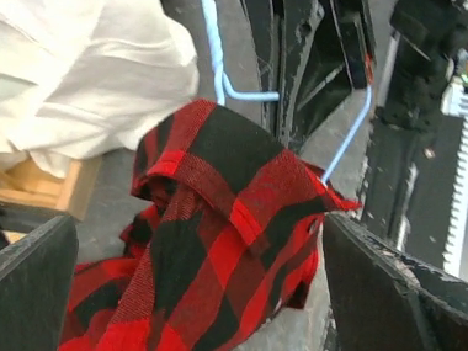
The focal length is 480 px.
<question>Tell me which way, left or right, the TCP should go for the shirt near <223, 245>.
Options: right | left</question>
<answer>right</answer>
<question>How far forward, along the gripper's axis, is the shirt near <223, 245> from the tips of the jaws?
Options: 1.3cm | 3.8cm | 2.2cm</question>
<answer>3.8cm</answer>
